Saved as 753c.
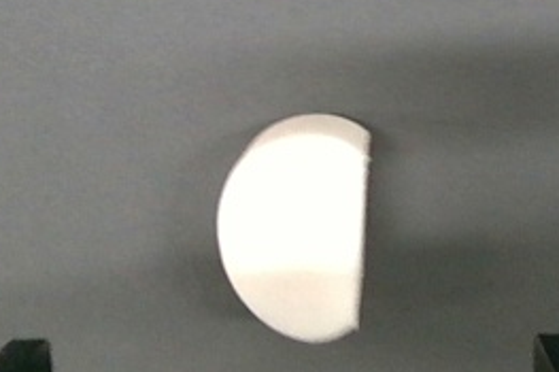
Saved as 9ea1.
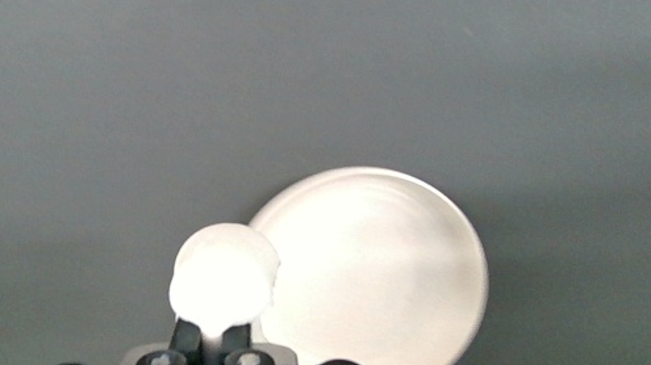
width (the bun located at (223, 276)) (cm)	3
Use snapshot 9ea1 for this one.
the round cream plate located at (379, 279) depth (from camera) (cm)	40
